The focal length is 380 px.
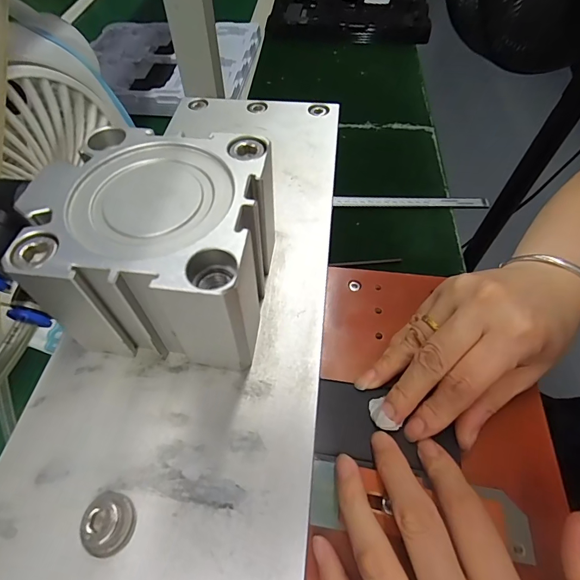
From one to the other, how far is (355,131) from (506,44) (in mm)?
220

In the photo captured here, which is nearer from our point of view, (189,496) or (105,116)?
(189,496)

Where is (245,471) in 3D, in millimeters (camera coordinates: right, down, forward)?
(-11, 44, 95)

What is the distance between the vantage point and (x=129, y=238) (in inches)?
3.31

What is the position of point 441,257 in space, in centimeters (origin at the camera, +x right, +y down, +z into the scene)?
(17.4, -3.9, 44.5)

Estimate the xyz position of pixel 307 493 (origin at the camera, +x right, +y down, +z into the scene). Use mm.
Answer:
(4, 48, 93)

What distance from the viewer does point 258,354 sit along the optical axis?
0.366ft

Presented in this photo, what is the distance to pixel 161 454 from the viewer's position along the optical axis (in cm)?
9.6

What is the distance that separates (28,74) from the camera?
251 millimetres

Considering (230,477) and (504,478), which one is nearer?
(230,477)

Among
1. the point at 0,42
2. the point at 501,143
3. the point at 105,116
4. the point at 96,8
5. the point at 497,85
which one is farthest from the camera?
the point at 96,8

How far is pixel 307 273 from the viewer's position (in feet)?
0.418

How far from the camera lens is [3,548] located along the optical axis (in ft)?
0.277

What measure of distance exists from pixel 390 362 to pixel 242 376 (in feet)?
0.492

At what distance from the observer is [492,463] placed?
238 millimetres

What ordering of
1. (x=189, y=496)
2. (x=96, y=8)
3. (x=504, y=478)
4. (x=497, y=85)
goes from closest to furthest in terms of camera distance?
(x=189, y=496), (x=504, y=478), (x=497, y=85), (x=96, y=8)

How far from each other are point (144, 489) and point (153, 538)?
11 mm

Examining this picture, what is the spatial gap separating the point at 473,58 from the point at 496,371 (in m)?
0.535

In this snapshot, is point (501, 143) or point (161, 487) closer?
point (161, 487)

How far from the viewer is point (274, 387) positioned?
106 mm

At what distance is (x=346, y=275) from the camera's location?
0.290 metres

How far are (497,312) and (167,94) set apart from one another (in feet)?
1.892

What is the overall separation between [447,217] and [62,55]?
0.430m
